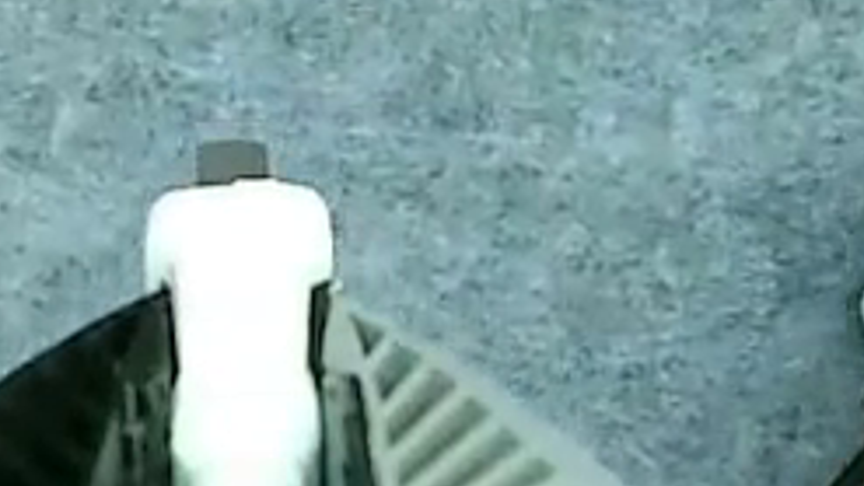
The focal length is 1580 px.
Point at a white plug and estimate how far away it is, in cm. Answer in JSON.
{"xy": [243, 246], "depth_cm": 13.6}
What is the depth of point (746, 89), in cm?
19.0
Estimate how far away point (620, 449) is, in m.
0.205
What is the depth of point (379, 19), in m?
0.186
